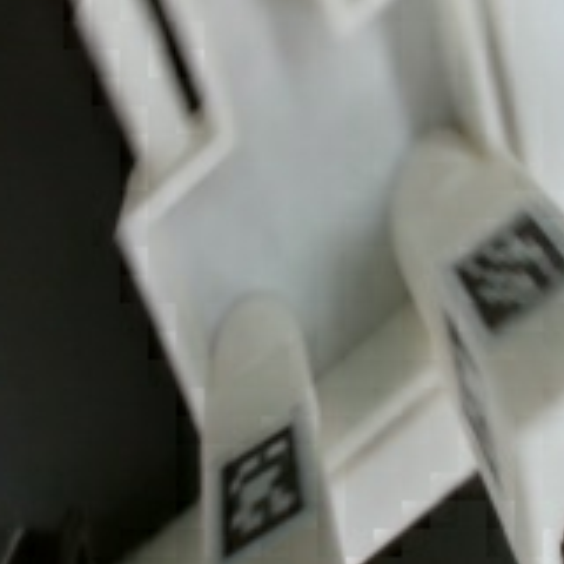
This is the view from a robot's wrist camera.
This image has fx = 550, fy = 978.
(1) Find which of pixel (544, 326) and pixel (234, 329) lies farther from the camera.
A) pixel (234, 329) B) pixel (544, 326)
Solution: A) pixel (234, 329)
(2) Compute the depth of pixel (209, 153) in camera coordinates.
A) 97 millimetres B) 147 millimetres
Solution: B) 147 millimetres
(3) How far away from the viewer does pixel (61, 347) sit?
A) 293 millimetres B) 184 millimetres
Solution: B) 184 millimetres
